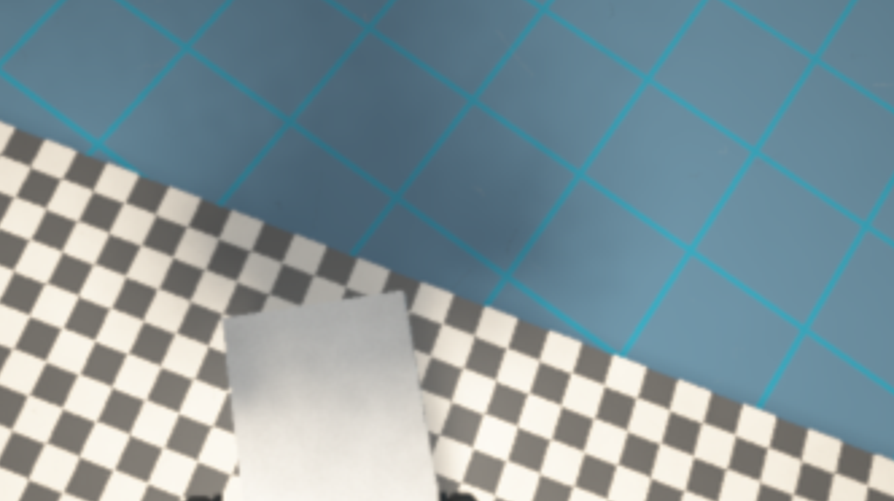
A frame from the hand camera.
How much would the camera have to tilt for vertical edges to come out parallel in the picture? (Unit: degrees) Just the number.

73

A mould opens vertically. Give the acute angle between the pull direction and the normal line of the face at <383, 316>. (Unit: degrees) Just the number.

0

